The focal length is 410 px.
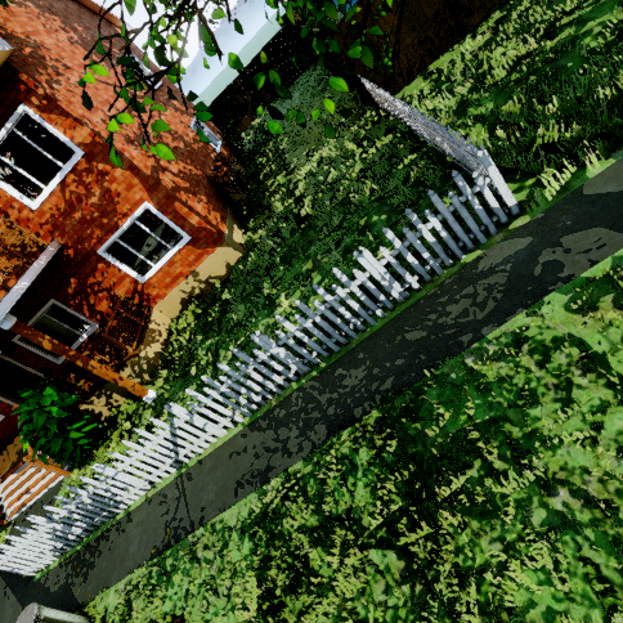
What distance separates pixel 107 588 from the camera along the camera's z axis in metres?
7.28

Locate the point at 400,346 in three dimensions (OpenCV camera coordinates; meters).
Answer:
(1.25, 0.48, 5.74)

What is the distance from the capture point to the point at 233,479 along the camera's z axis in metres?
6.62

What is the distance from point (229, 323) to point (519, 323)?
6.68 m

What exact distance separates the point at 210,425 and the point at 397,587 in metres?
4.14

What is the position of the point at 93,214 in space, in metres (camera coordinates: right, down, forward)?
(-5.37, -2.42, 10.22)

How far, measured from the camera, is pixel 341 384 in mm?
6142

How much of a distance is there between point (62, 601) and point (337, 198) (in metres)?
9.60

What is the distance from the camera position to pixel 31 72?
8630 mm

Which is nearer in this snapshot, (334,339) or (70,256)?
(334,339)

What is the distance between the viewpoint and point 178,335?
1168 centimetres

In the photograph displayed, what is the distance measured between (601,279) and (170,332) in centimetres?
1043

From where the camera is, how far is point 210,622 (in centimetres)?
543

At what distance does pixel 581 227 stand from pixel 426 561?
4.12 m

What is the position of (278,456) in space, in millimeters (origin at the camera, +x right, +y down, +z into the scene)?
(-474, 2115, 6204)

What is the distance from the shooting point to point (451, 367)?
4.99 meters

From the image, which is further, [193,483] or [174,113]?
[174,113]

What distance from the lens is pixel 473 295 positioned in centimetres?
536

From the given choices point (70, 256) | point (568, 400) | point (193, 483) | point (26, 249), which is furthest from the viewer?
point (70, 256)

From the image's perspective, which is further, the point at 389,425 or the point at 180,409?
the point at 180,409

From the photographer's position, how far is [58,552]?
30.0 feet

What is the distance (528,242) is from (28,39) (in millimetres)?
11634

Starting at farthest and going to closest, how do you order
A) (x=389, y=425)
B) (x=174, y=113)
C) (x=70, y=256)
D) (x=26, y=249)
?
1. (x=174, y=113)
2. (x=70, y=256)
3. (x=26, y=249)
4. (x=389, y=425)
